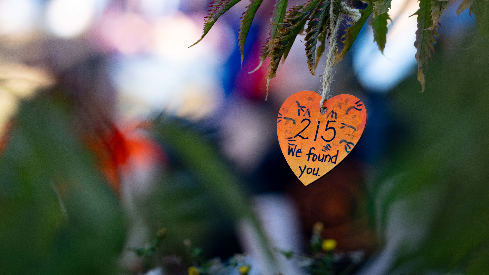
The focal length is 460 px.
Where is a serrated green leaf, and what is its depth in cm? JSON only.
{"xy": [423, 33], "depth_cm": 27.4}
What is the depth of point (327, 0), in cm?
28.1
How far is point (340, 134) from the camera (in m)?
0.33
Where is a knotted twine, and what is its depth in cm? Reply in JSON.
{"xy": [331, 46], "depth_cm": 29.4}
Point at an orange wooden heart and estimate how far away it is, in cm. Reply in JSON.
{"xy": [319, 132], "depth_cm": 33.8}
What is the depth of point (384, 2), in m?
0.26
